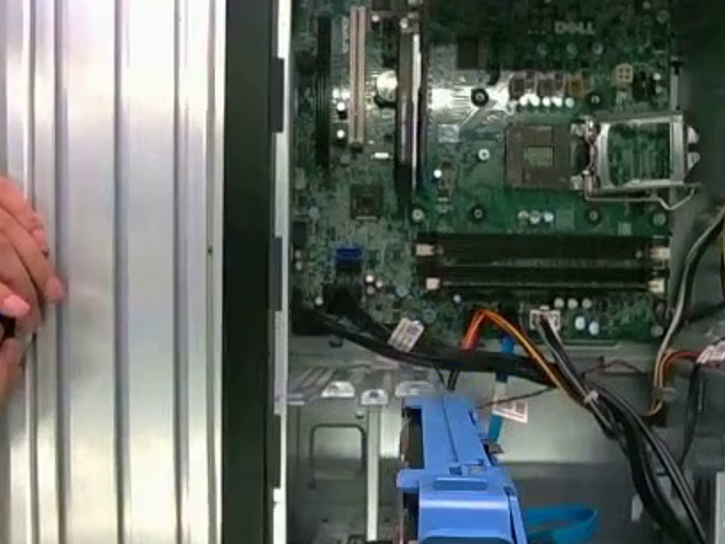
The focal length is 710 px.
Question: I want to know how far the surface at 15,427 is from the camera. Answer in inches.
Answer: Around 18.9 inches.

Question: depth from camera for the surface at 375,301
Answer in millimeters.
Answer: Around 451 millimeters.

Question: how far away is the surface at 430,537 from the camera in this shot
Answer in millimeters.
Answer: Roughly 124 millimeters from the viewpoint.

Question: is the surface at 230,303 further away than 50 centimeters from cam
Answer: Nope.

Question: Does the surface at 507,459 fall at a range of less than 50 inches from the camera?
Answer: Yep.

